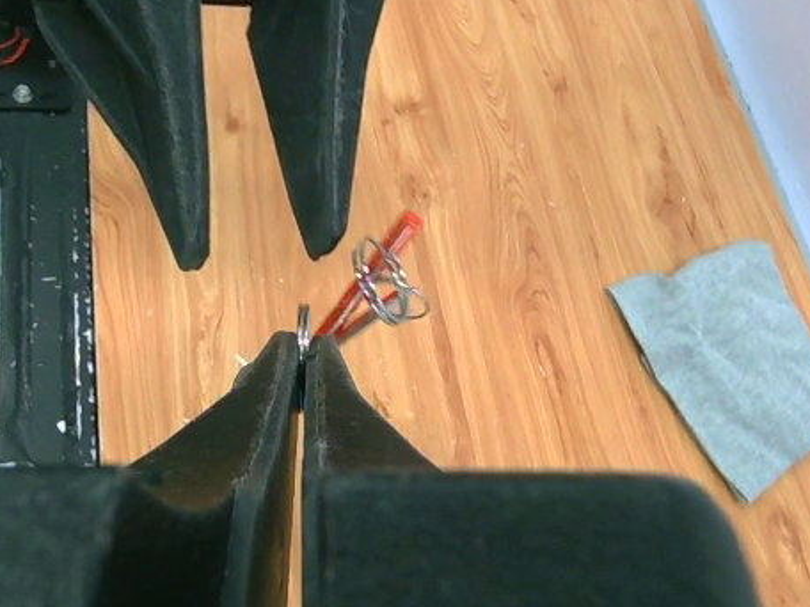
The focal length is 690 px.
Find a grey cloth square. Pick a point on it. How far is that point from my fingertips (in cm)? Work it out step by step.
Where the fingertips would meet: at (303, 353), depth ≈ 14.9 cm
Grey cloth square: at (720, 329), depth ≈ 61.8 cm
Forward = object depth - fingertip depth = 61.8 - 14.9 = 46.9 cm
Right of the fingertips ≈ 35.4 cm
Down from the fingertips ≈ 4.1 cm
Straight-line distance = √(forward² + right² + down²) = √(46.9² + 35.4² + 4.1²) = 58.9 cm
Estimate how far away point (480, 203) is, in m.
0.625
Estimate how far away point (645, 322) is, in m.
0.609
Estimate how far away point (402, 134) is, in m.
0.630
